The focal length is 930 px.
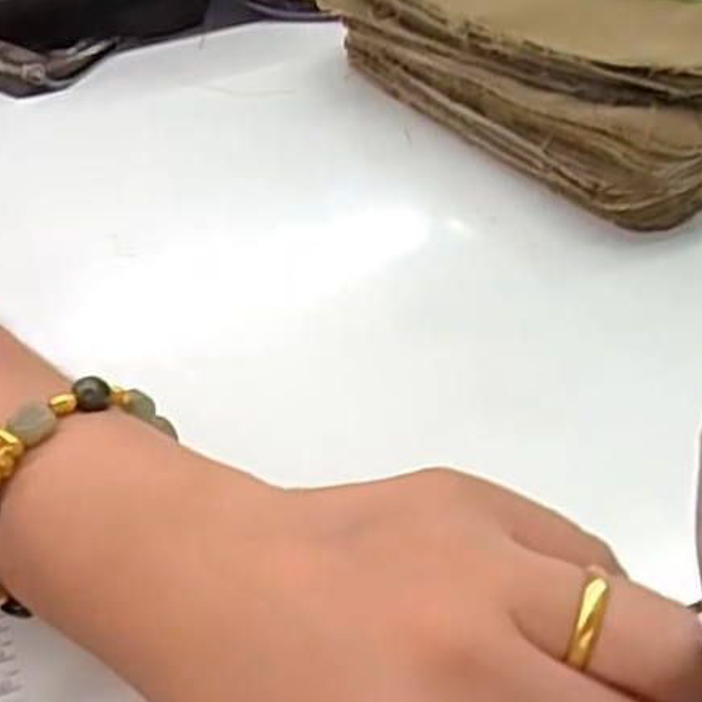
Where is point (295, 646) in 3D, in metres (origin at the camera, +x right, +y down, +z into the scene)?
(-0.011, 0.058, 0.181)

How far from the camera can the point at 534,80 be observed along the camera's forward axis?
40.7 cm

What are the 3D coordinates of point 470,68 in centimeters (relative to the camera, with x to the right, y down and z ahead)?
(5.3, -12.5, 41.9)

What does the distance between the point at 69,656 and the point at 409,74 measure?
30.4cm

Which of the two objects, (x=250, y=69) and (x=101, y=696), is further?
(x=250, y=69)

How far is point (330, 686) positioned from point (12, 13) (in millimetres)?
416

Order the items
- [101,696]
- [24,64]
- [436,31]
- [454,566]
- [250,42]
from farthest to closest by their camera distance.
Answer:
[250,42]
[24,64]
[436,31]
[101,696]
[454,566]

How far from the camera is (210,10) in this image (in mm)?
514

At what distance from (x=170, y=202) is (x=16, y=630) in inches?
10.00

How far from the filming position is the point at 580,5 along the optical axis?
0.419 m

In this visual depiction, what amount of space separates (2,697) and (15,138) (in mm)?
297

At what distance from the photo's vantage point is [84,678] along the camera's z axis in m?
0.265

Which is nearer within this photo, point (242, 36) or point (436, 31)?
point (436, 31)

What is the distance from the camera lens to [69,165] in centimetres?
47.0

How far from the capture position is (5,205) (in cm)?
46.9

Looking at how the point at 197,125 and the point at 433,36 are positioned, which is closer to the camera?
the point at 433,36

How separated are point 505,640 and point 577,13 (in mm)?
323

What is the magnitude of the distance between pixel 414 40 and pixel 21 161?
20.2 cm

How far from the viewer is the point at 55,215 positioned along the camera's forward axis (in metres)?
0.470

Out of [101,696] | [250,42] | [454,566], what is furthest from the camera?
[250,42]

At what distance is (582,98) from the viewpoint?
39.9cm

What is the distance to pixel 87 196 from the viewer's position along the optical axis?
0.473 meters

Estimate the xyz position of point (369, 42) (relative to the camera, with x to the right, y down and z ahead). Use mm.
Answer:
(9, -147, 454)
